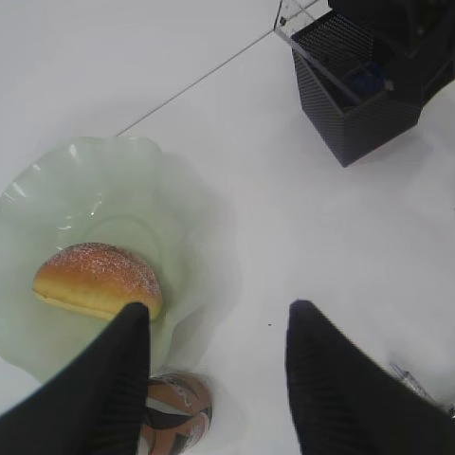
To set a cup down right next to the plate seen at (116, 191), which side of the image should it go on, left or right?
A: right
B: left
Answer: B
If I poke the plate seen at (116, 191) on its left side, will it slide toward the centre of the photo?
A: yes
B: no
Answer: A
